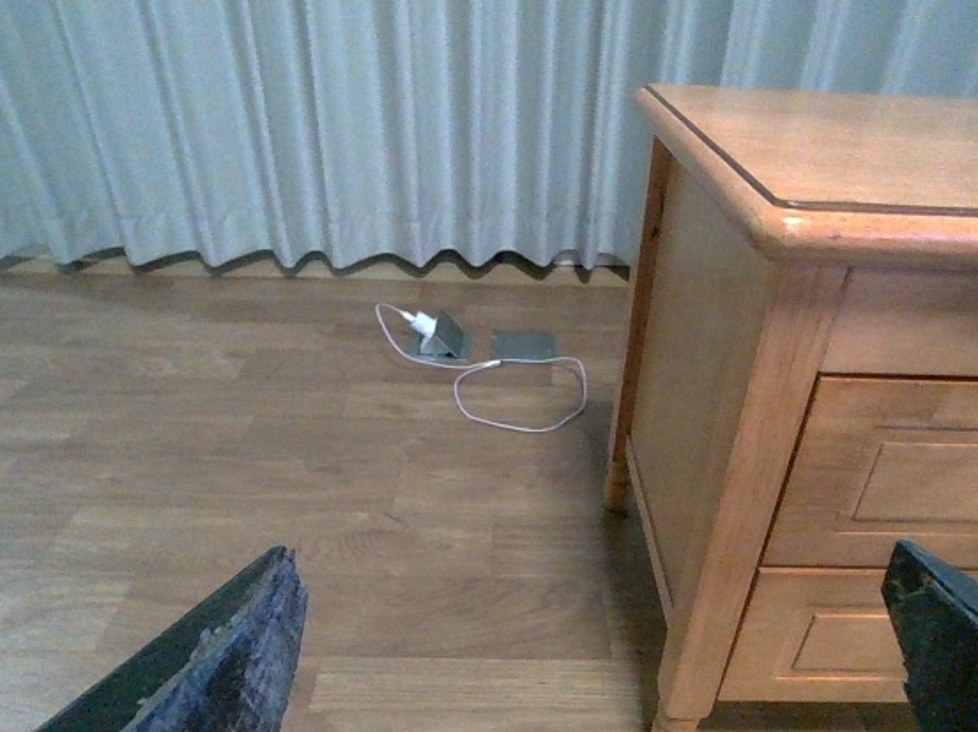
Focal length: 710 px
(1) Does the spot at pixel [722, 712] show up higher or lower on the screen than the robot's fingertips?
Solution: lower
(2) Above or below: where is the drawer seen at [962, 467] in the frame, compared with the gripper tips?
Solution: above
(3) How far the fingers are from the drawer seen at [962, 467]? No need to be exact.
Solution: 17 inches
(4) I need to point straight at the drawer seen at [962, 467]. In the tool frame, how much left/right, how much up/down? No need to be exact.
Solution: right: 10 inches and down: 6 inches
